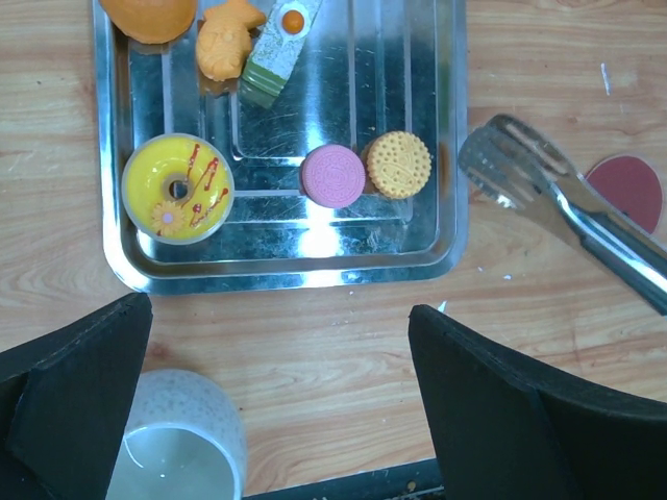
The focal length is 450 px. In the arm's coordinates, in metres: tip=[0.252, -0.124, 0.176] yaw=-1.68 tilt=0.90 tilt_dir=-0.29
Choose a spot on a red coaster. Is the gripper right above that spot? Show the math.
Red coaster: pixel (624, 179)
Going straight down, the gripper lands at: (230, 283)
Offset right in the picture: about 0.334 m
Offset up in the picture: about 0.091 m
Picture right, in the arm's axes = (cos(yaw), sin(yaw)) = (cos(-1.68), sin(-1.68)) = (-0.109, -0.994)
Picture up, in the arm's axes = (-sin(yaw), cos(yaw)) = (0.994, -0.109)
Move = offset right * picture right + offset up * picture up = 0.334 * (-0.109, -0.994) + 0.091 * (0.994, -0.109) = (0.054, -0.342) m
Target = tip + move = (0.252, -0.124) + (0.054, -0.342) = (0.306, -0.466) m
Length of the move = sqrt(0.054^2 + (-0.342)^2) = 0.346 m
Lined up (within 0.02 m)? 0.346 >= 0.02, so no
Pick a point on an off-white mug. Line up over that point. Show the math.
Off-white mug: pixel (182, 460)
Going straight down, the gripper lands at: (230, 283)
Offset right in the picture: about -0.029 m
Offset up in the picture: about -0.118 m
Picture right, in the arm's axes = (cos(yaw), sin(yaw)) = (cos(-1.68), sin(-1.68)) = (-0.109, -0.994)
Picture up, in the arm's axes = (-sin(yaw), cos(yaw)) = (0.994, -0.109)
Move = offset right * picture right + offset up * picture up = -0.029 * (-0.109, -0.994) + (-0.118) * (0.994, -0.109) = (-0.114, 0.042) m
Target = tip + move = (0.252, -0.124) + (-0.114, 0.042) = (0.138, -0.082) m
Length of the move = sqrt((-0.114)^2 + 0.042^2) = 0.121 m
Lined up already (within 0.02 m)? 0.121 >= 0.02, so no
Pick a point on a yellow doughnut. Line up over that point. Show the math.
Yellow doughnut: pixel (176, 174)
Going straight down, the gripper lands at: (230, 283)
Offset right in the picture: about -0.037 m
Offset up in the picture: about 0.067 m
Picture right, in the arm's axes = (cos(yaw), sin(yaw)) = (cos(-1.68), sin(-1.68)) = (-0.109, -0.994)
Picture up, in the arm's axes = (-sin(yaw), cos(yaw)) = (0.994, -0.109)
Move = offset right * picture right + offset up * picture up = -0.037 * (-0.109, -0.994) + 0.067 * (0.994, -0.109) = (0.071, 0.029) m
Target = tip + move = (0.252, -0.124) + (0.071, 0.029) = (0.323, -0.095) m
Length of the move = sqrt(0.071^2 + 0.029^2) = 0.077 m
Lined up already (within 0.02 m)? 0.077 >= 0.02, so no
